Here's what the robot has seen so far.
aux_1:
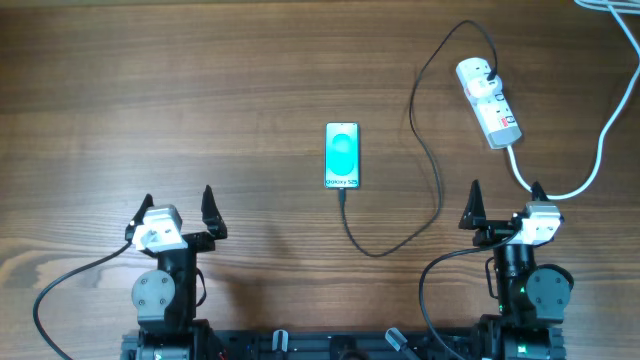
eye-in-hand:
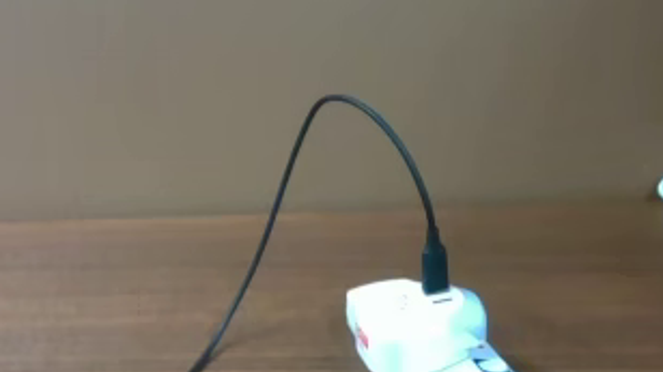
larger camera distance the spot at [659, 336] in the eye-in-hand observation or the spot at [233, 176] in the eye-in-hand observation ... The spot at [233, 176] in the eye-in-hand observation.
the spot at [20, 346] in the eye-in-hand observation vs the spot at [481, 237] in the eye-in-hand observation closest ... The spot at [20, 346] in the eye-in-hand observation.
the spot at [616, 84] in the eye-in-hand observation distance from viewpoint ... 603 mm.
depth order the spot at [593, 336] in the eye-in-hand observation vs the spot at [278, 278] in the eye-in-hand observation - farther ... The spot at [278, 278] in the eye-in-hand observation.
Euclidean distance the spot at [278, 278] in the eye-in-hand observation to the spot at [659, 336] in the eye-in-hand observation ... 266 mm.
